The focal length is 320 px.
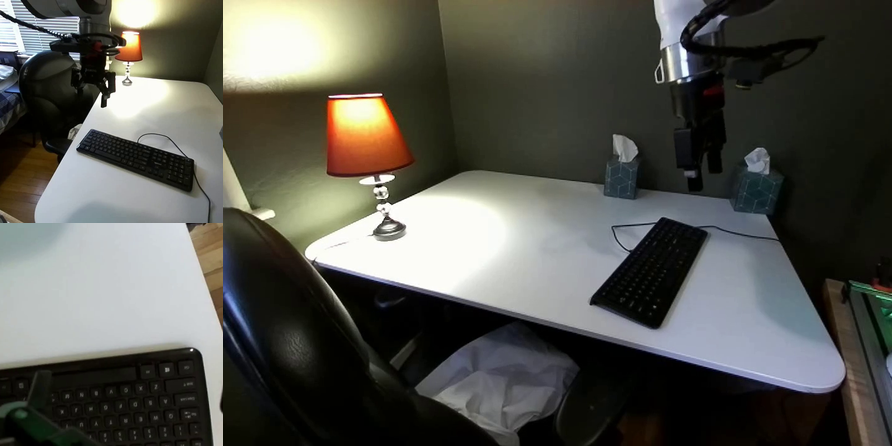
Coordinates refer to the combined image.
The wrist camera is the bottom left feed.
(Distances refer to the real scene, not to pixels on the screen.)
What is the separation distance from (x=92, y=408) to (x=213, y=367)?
0.538 ft

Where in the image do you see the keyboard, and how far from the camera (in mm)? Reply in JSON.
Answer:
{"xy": [116, 406], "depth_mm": 404}

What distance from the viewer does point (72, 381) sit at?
404 millimetres

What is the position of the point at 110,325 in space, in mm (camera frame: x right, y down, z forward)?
(-2, -12, 422)

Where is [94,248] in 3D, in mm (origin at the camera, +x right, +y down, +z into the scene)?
(-23, -112, 418)

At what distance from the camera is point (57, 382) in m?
0.404

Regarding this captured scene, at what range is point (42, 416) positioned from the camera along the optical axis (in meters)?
0.112

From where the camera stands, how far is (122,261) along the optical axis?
420 millimetres

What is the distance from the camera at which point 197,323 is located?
0.423 metres

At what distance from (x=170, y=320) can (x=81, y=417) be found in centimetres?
17.0

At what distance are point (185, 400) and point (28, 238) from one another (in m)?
0.289

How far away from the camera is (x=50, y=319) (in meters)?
0.420

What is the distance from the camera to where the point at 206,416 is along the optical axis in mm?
406

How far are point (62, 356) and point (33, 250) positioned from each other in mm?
146

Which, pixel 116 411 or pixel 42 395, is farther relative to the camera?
pixel 116 411

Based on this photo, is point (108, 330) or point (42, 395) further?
point (108, 330)

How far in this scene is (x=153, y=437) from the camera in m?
0.403
